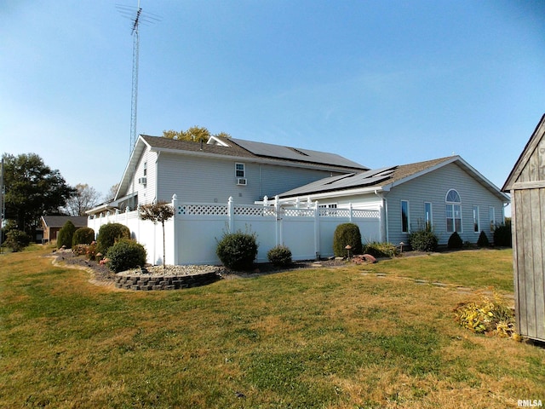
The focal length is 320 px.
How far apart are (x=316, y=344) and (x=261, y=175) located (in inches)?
670

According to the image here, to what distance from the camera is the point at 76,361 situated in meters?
3.72

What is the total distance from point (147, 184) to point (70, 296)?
12.1 metres

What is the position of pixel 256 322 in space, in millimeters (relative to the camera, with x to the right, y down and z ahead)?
(-247, 1850, 5023)

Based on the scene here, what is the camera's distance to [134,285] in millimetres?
8125

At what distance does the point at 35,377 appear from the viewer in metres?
3.35

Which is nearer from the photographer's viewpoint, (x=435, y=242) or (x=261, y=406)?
(x=261, y=406)

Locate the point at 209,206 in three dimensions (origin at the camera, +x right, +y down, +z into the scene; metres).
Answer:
(-2.11, 0.07, 10.63)

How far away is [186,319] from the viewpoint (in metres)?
5.32

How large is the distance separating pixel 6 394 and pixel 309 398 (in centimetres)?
282

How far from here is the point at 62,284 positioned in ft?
29.8

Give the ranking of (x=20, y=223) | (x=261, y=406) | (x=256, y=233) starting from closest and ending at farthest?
(x=261, y=406)
(x=256, y=233)
(x=20, y=223)

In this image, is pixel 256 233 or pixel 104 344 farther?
pixel 256 233

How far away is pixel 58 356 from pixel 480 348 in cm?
512

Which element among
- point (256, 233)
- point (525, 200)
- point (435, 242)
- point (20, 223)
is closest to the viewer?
point (525, 200)

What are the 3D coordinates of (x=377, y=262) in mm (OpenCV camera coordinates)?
(3897, 2130, 11867)

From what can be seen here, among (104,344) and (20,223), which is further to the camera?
(20,223)

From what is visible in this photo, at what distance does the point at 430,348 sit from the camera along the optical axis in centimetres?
384

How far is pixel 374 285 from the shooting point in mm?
7535

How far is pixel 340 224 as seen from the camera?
1312cm

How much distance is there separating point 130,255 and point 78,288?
1.89 metres

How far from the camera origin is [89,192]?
63812 millimetres

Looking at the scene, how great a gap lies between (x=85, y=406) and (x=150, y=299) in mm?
4230
